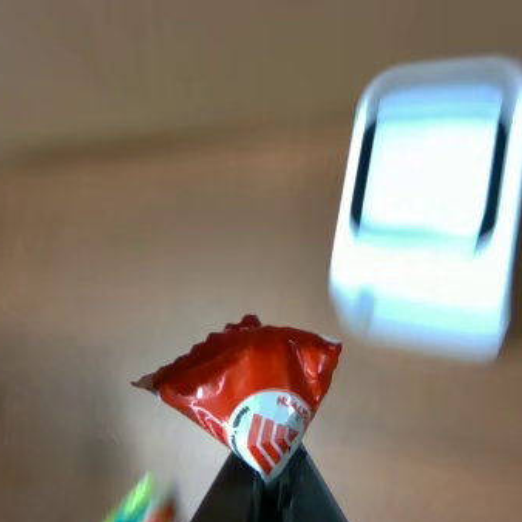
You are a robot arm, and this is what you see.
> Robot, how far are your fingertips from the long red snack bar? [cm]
2.4 centimeters
